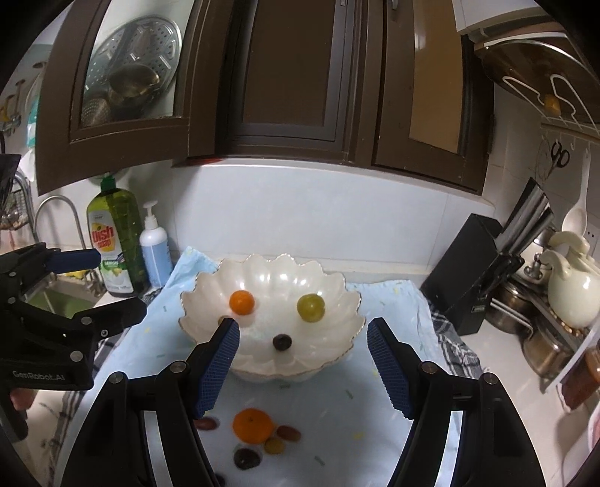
Operator: At what distance from the camera does the point at column 378, row 142 appear?
Robot: approximately 43.7 centimetres
Operator: What's the distance from my viewpoint to the point at column 279, row 447?
Robot: approximately 18.9 centimetres
Operator: Can you tell how far the point at column 168, row 380 is from the camera?
Robot: approximately 6.4 centimetres
Operator: Which lies at the greater depth: the point at column 251, row 268 or the point at column 257, row 359?
Robot: the point at column 251, row 268
